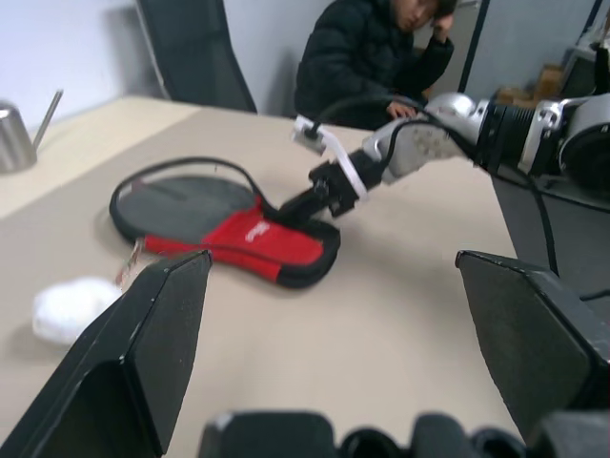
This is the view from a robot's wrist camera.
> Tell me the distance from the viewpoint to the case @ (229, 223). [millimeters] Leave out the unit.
416
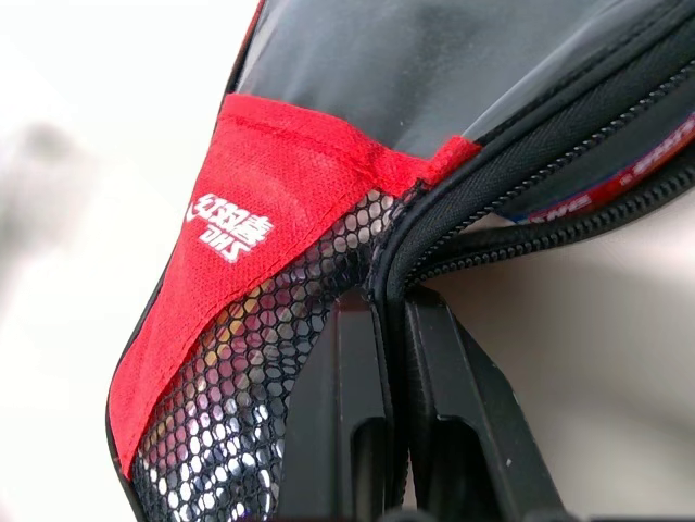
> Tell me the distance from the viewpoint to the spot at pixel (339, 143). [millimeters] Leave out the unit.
112
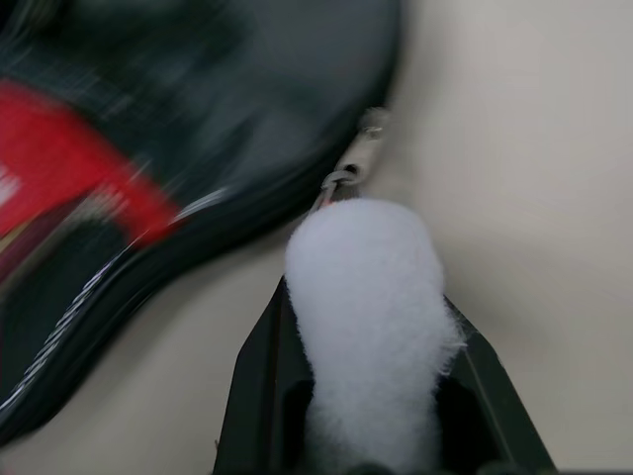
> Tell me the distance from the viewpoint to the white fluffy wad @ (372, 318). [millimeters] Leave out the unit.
61
